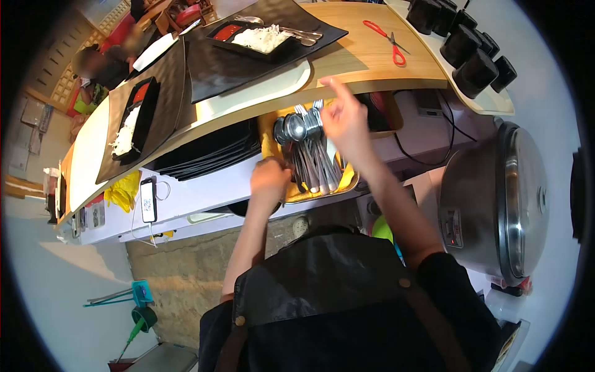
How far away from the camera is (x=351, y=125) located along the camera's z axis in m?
0.240

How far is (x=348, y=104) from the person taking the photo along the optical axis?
0.761 ft

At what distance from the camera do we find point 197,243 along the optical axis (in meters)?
1.417

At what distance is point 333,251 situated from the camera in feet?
0.824

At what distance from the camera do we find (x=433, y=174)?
0.421 meters

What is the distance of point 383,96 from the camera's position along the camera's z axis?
42.9 cm

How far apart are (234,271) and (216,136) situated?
37.2 centimetres

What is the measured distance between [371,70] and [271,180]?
26.2 cm

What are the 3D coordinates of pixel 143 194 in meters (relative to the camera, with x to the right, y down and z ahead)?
(-0.531, -0.010, 0.508)

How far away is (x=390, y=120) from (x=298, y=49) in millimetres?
320

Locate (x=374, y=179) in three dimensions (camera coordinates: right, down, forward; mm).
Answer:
(116, -26, 262)

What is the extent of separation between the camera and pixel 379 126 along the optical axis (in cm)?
45.1

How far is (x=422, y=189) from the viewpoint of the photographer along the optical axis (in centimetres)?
47.4

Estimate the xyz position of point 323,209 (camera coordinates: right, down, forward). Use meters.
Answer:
(0.201, 0.090, 1.333)

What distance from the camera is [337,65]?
257 mm
